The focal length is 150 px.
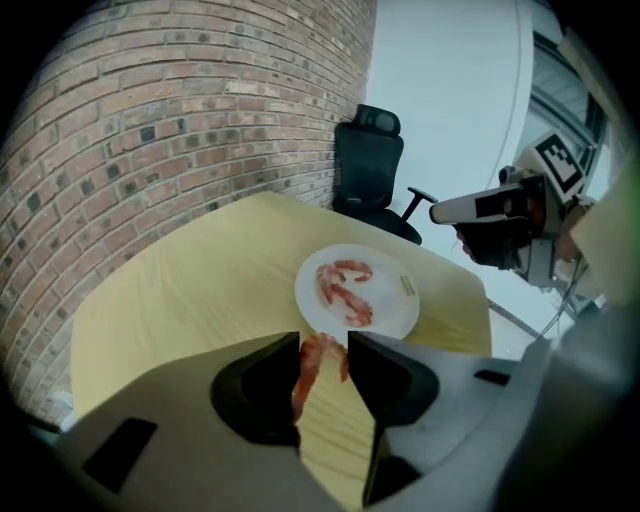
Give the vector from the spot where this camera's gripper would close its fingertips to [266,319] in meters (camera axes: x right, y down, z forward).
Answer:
(-0.069, 0.015, 0.042)

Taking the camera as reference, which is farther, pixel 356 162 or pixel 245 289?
pixel 356 162

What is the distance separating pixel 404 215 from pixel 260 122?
3.413 feet

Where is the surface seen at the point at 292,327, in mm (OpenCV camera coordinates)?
(-31, 74, 148)

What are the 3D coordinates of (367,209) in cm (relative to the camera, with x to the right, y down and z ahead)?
(33.4, -35.2, 106.6)

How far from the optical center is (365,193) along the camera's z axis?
3.295 feet

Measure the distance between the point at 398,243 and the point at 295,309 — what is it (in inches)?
8.78

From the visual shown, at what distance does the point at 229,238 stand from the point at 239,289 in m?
0.126

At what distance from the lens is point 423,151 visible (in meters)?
0.859

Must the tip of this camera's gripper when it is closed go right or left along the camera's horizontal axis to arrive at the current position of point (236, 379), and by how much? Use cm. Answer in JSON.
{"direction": "left", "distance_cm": 3.7}

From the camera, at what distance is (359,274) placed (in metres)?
0.200

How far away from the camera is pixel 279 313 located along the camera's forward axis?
6.24 inches

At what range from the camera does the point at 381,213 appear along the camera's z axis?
3.394 ft

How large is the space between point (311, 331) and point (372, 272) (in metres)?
0.115

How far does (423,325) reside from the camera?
0.500ft

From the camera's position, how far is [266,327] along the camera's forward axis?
0.145 metres

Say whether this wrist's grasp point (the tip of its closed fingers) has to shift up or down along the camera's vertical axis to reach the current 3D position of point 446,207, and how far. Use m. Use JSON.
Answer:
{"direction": "up", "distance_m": 0.105}

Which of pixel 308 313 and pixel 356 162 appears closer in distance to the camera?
pixel 308 313

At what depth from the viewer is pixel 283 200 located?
0.385 meters

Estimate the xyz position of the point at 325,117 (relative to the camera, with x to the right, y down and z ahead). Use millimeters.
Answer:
(17, -790, 672)

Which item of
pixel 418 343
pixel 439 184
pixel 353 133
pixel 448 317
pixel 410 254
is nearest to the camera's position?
pixel 418 343

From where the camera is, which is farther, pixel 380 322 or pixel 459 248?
pixel 459 248

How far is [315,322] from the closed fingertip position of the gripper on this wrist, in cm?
3.8

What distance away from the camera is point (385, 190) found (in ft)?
3.382

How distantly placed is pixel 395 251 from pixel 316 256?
0.143 metres

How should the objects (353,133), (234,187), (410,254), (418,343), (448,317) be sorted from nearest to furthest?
(418,343) → (448,317) → (410,254) → (234,187) → (353,133)

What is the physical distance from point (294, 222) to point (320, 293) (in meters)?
0.179
